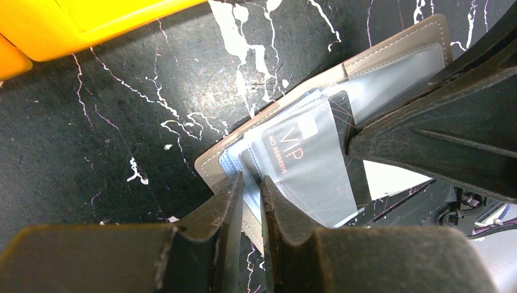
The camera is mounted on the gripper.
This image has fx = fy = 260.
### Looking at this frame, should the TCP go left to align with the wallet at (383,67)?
no

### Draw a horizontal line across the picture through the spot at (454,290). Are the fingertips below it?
No.

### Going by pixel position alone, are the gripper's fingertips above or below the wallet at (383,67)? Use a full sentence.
The gripper's fingertips appear below the wallet at (383,67) in the image.

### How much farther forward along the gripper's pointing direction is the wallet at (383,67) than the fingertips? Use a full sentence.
For the fingertips to be even with the wallet at (383,67), the arm must advance 49 mm.

